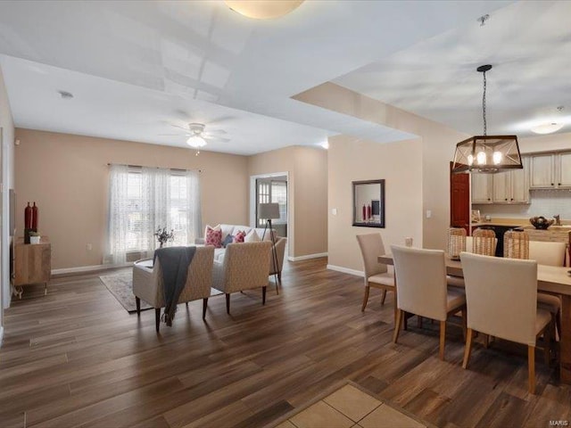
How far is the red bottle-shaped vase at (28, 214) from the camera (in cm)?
451.6
